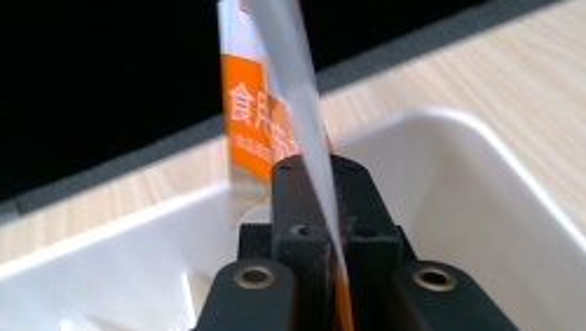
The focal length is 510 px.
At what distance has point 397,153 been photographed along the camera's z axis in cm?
20.3

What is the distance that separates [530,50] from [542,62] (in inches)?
0.51

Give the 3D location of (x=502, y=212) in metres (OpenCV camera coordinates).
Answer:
(0.073, 0.016, 0.182)

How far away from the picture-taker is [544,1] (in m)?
1.12

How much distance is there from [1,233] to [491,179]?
11.94 inches

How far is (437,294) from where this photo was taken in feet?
0.22

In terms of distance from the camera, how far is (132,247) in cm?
18.8

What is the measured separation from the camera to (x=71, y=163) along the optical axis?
105.1 cm

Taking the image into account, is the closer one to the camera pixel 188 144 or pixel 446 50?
pixel 446 50

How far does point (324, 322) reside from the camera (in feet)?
0.26

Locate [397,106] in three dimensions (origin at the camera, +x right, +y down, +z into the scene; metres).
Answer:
(0.066, -0.038, 0.332)

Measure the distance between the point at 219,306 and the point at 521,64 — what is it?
1.047 feet

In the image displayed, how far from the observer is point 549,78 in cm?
31.9

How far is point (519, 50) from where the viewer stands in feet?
1.12

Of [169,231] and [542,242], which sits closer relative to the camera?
[542,242]

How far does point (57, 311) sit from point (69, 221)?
13.5 cm

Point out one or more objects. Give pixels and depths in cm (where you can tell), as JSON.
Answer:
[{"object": "tray", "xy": [493, 193], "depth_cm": 18.4}, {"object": "bag", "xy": [266, 52]}]

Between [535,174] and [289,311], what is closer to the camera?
[289,311]
